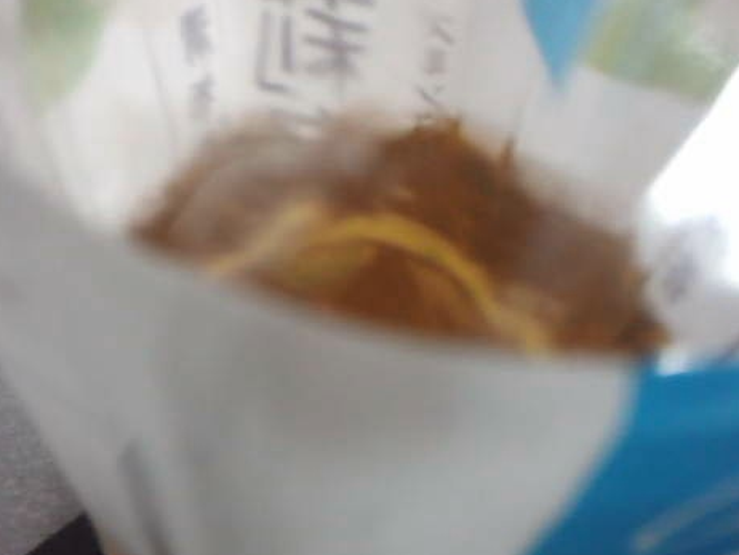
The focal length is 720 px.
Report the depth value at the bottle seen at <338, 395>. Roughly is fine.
About 19 cm.
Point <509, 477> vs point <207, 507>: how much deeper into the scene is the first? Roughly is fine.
About 10 cm.
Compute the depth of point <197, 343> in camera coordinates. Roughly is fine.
About 21 cm.
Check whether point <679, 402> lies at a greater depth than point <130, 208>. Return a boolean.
False
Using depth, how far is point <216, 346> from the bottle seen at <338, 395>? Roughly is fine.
About 4 cm.
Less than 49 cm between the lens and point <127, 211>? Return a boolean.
True
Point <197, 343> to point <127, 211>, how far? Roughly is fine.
About 5 cm.
